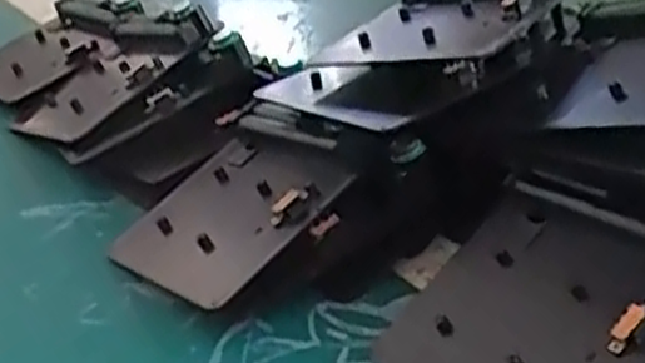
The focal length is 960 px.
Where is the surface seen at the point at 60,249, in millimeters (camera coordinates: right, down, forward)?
(-148, 38, 537)

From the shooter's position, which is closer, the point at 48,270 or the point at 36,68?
the point at 48,270

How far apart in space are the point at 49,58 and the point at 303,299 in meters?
0.363

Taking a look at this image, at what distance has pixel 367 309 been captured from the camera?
0.454 meters

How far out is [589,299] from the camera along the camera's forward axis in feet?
1.313

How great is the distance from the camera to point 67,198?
1.924ft

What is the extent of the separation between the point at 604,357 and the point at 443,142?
5.90 inches

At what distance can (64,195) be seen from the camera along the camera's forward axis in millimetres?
588

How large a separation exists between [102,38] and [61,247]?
0.232 metres

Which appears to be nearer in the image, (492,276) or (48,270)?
(492,276)

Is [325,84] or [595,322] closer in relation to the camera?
[595,322]

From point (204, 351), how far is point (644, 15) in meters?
0.275

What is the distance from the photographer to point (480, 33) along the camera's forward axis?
50.3 cm

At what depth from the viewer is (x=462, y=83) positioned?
19.11 inches

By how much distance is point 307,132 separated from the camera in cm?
50.6

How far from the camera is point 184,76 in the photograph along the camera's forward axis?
23.74 inches

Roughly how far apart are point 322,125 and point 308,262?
0.256ft

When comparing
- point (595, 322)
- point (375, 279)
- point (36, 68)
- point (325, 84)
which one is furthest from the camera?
point (36, 68)

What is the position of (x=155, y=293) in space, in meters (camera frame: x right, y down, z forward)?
(-0.086, 0.058, 0.492)

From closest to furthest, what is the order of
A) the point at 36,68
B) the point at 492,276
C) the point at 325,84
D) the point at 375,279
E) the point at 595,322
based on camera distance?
the point at 595,322
the point at 492,276
the point at 375,279
the point at 325,84
the point at 36,68

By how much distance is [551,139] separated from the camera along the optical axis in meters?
0.439

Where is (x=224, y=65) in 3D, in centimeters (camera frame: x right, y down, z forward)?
(-6.1, -7.2, 60.1)

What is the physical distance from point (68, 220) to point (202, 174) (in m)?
0.085
